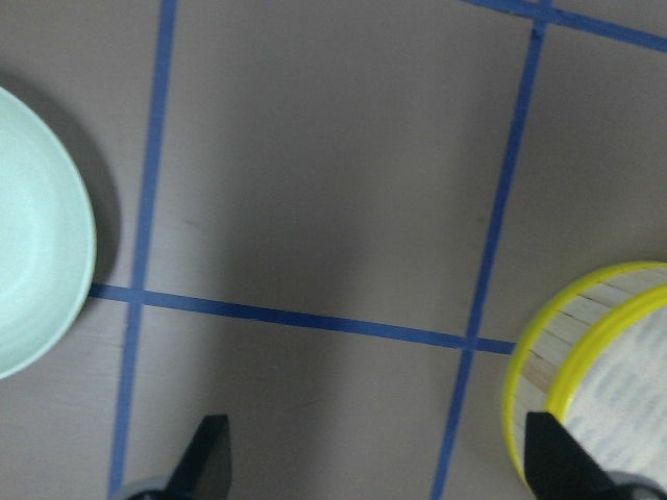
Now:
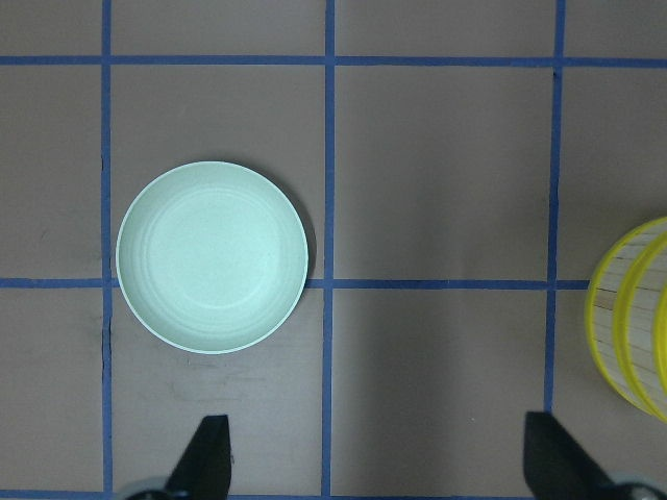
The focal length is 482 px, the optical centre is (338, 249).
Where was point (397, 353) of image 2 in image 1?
[232, 412]
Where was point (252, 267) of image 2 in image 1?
[9, 253]
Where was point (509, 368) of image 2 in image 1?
[390, 448]
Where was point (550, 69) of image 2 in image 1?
[529, 22]
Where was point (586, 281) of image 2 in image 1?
[516, 342]
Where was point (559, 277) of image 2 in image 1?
[482, 334]
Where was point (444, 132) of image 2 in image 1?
[355, 89]
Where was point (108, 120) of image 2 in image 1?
out of view
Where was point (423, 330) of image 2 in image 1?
[276, 383]
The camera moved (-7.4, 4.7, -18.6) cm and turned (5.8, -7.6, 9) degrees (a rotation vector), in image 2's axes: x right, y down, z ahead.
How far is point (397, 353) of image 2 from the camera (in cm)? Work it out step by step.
Same point in image 1: (232, 412)
Lens distortion: small
Corrected for the turn = (232, 412) rotated by (-5.8, 7.6, -9) degrees = (325, 475)
Disparity in y = 475 − 353 = 122 px
Pixels from centre = 475 − 249 = 226 px
Depth = (focal length × move down − pixels from centre × move ahead) / disparity = (482 × 4.7 − 226 × (-18.6)) / 122 = (2265.4 − (-4203.6)) / 122 = 6469 / 122 = 53.0 cm
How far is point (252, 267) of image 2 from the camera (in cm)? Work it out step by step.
Same point in image 1: (9, 253)
Lens distortion: small
Corrected for the turn = (9, 253) rotated by (-5.8, 7.6, -9) degrees = (100, 343)
Disparity in x = 100 − 252 = -152 px
Pixels from centre = 100 − 338 = -238 px
Depth = (focal length × move right − pixels from centre × move ahead) / disparity = (482 × (-7.4) − (-238) × (-18.6)) / (-152) = (-3566.8 − 4426.8) / (-152) = -7993.6 / (-152) = 52.6 cm
